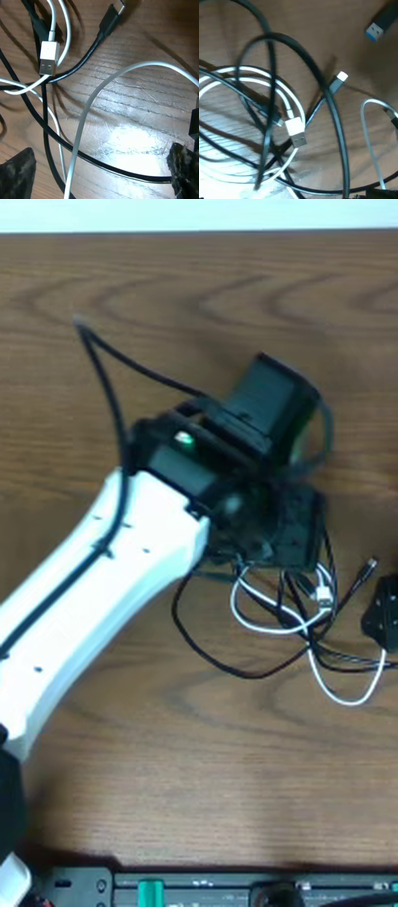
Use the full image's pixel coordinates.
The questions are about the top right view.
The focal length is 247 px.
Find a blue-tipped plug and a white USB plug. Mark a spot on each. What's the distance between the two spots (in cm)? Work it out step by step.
Blue-tipped plug: at (384, 24), depth ≈ 23.9 cm
White USB plug: at (295, 128), depth ≈ 23.9 cm
Gap across the image ≈ 13.4 cm
Depth gap = 23.9 - 23.9 = 0.0 cm
Distance = sqrt(gap across the image^2 + depth gap^2) = sqrt(13.4^2 + 0.0^2) = 13.4 cm
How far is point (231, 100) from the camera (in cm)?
22.0
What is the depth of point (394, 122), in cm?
25.3
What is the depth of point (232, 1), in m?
0.20
